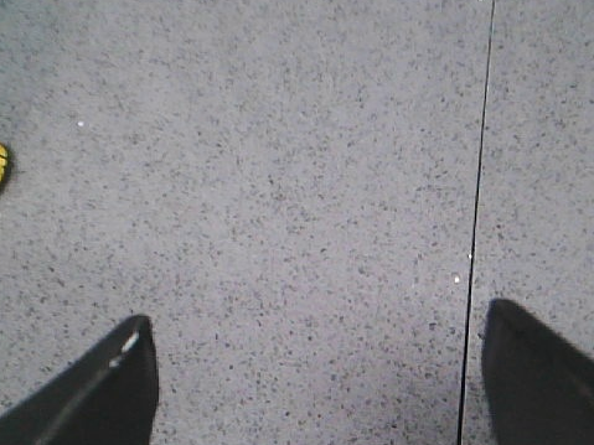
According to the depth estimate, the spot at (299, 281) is 0.333m from the camera.
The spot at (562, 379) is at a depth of 0.085m.
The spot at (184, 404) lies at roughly 0.316m from the camera.
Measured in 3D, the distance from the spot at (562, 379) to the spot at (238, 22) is 0.379m.
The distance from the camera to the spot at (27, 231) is 0.375m.
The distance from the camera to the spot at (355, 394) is 0.304m.
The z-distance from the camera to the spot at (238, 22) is 0.419m.
